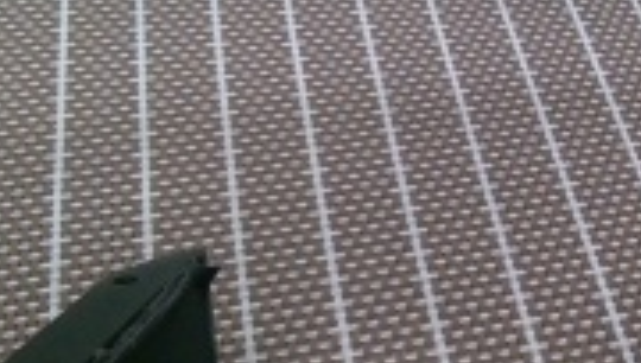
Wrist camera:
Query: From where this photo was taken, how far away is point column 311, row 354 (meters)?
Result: 0.106 m.
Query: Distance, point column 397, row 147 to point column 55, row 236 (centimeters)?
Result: They're about 5.2 cm apart.
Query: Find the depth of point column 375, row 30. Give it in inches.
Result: Roughly 5.5 in.
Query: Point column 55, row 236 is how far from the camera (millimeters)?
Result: Looks like 120 mm.
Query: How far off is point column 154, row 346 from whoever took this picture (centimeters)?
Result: Point column 154, row 346 sits about 7.8 cm away.
